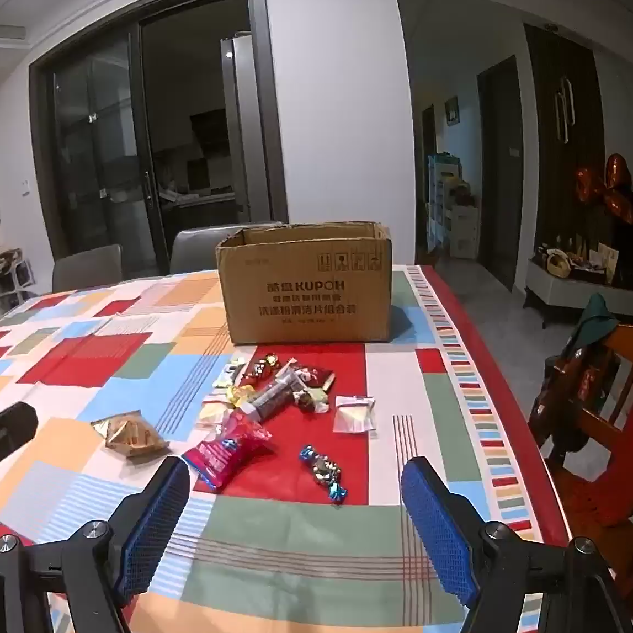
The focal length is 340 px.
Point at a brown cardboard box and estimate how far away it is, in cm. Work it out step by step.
Location: (294, 283)
Edge pixels: (221, 284), (390, 281)
Apparent size = √((390 − 221)² + (284 − 281)²) = 169 px
True size ≈ 23.1 cm
Depth = focal length × true size ÷ apparent size = 340 × 23.1 ÷ 169 = 46.5 cm
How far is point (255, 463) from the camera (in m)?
0.317
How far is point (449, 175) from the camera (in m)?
3.304
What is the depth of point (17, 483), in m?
0.291
